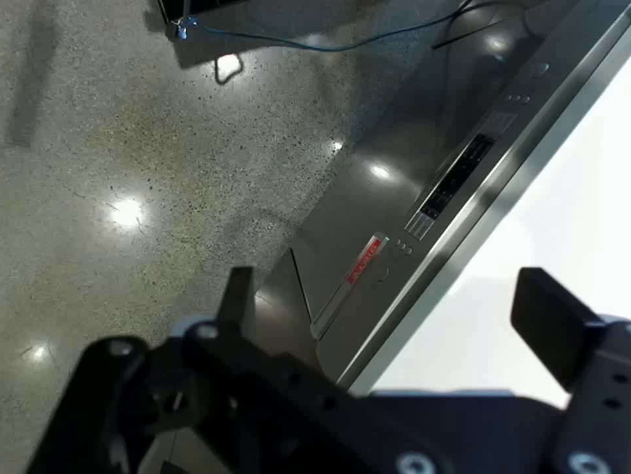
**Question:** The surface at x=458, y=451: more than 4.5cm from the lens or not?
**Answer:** yes

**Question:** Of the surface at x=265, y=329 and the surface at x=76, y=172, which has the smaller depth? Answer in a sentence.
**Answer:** The surface at x=265, y=329 is closer to the camera.

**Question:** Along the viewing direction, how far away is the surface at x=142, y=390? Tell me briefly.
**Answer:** 10.1cm, roughly.

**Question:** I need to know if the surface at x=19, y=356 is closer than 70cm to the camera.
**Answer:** no

